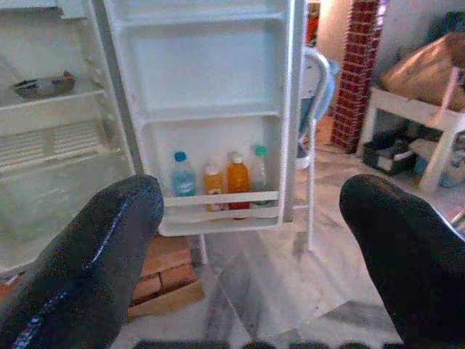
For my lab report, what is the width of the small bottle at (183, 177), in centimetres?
5.7cm wide.

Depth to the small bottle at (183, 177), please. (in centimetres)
78.0cm, roughly.

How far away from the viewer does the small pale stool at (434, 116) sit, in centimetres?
About 129.2cm.

